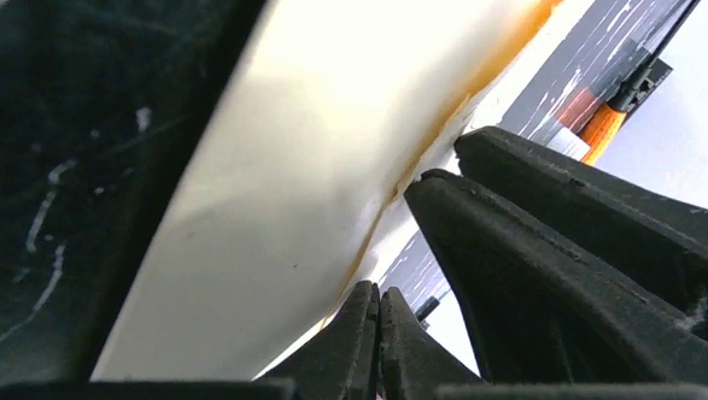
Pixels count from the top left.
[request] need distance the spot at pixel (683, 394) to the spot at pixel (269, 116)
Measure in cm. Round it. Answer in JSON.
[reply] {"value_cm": 5}
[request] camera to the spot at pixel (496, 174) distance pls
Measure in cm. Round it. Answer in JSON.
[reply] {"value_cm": 11}
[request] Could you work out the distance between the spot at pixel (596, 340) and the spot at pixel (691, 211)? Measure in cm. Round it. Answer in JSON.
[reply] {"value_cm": 3}
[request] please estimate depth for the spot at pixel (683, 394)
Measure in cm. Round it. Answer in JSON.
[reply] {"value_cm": 3}
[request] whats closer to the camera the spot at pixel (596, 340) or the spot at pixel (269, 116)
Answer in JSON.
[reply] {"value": "spot at pixel (269, 116)"}
